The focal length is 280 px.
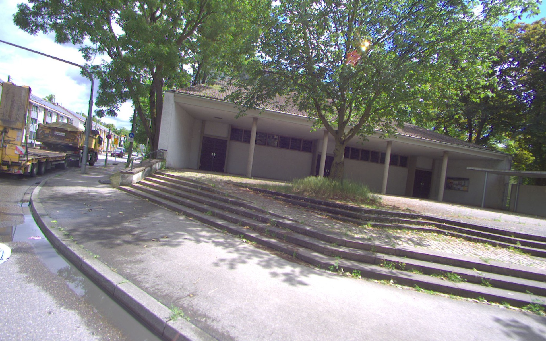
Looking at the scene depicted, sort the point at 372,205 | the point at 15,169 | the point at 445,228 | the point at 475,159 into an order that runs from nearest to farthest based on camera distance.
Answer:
the point at 445,228, the point at 372,205, the point at 15,169, the point at 475,159

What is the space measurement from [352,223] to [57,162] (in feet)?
62.7

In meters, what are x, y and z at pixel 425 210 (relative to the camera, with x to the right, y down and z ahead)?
(5.47, 1.12, 10.17)

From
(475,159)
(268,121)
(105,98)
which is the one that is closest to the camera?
(105,98)

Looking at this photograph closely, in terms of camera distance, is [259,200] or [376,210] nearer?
[376,210]

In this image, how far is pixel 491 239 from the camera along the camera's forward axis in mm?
6743

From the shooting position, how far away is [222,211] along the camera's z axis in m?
7.33

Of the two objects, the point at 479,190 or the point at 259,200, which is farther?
the point at 479,190

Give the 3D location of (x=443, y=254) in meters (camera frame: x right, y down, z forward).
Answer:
(3.01, 1.30, 4.98)

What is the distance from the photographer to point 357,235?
569 cm

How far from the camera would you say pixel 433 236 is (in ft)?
22.0

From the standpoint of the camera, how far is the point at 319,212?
7.72m

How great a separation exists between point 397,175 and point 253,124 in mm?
14265

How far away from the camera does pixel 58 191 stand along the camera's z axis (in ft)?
30.2

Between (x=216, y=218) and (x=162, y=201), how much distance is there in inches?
99.2

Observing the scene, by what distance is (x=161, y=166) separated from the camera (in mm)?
14556

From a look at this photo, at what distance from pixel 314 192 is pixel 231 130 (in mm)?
12651

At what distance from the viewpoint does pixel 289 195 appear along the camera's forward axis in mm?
9424

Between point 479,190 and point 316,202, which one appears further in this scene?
point 479,190

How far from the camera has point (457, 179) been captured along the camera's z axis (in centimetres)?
2390

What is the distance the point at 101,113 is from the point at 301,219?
13387mm

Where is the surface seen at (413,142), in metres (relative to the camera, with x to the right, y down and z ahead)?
(9.38, -2.34, 18.91)

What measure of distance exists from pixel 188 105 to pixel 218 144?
17.1 feet
